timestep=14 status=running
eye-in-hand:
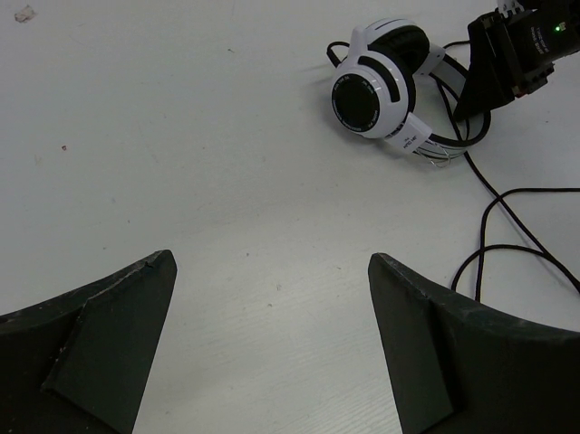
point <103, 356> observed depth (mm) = 94
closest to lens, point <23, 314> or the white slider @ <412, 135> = point <23, 314>
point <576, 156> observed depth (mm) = 482
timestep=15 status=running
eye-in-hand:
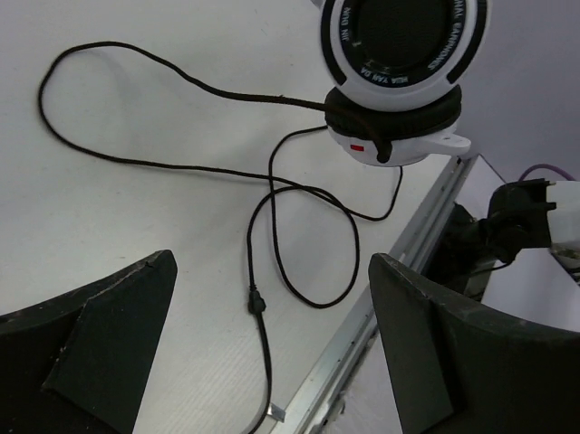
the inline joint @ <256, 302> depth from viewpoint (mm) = 346
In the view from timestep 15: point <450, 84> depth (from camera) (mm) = 206
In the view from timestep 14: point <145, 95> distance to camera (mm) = 427
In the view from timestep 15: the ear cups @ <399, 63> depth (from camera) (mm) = 201
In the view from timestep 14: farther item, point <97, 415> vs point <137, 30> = point <137, 30>
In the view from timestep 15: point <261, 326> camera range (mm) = 343
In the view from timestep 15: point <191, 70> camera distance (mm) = 447
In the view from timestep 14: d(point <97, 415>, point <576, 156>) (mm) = 612
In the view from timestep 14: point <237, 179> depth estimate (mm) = 394
